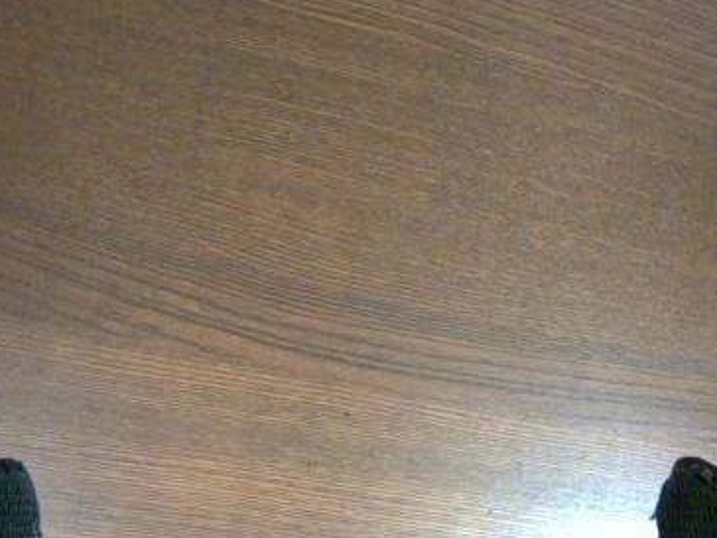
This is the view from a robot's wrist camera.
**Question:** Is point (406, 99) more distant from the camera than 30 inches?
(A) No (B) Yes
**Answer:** A

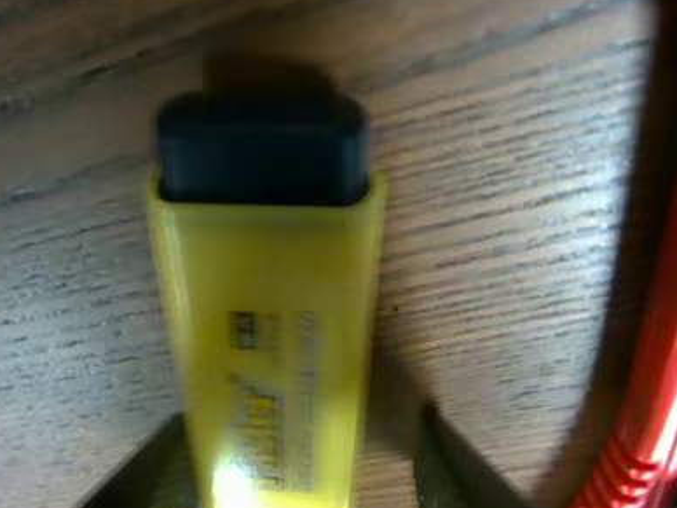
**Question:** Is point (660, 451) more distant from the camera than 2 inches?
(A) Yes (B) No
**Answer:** A

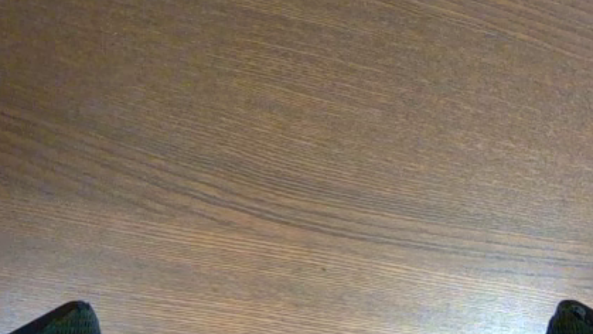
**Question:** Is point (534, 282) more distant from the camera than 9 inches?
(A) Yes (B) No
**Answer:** A

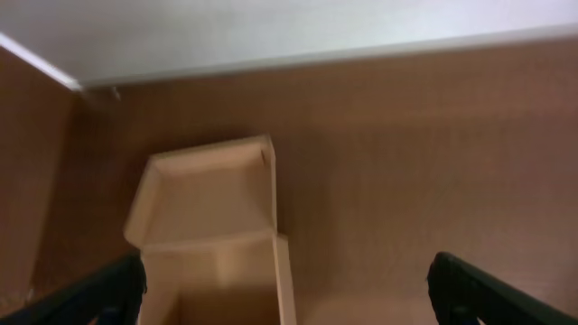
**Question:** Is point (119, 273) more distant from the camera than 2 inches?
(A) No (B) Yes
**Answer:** B

